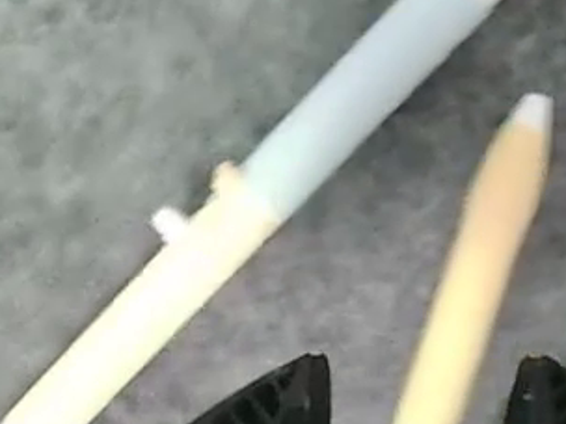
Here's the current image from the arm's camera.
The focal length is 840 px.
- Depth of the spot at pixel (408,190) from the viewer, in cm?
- 15 cm
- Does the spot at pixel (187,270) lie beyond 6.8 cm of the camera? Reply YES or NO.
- YES
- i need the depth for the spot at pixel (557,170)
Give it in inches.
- 6 in
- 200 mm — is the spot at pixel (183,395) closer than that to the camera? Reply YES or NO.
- YES
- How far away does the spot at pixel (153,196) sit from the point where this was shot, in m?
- 0.16 m
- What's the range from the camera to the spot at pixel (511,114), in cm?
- 14 cm
